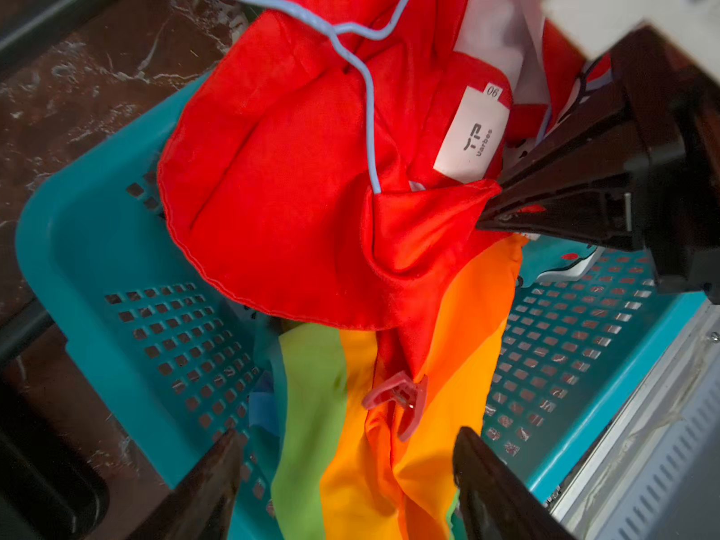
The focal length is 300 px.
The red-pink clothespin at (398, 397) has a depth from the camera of 15.3 cm.
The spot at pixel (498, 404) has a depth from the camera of 20.0 cm.
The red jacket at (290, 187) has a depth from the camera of 16.0 cm.
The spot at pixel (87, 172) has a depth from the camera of 13.6 cm.
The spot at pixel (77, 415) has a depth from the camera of 21.2 cm.
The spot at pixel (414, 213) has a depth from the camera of 15.7 cm.
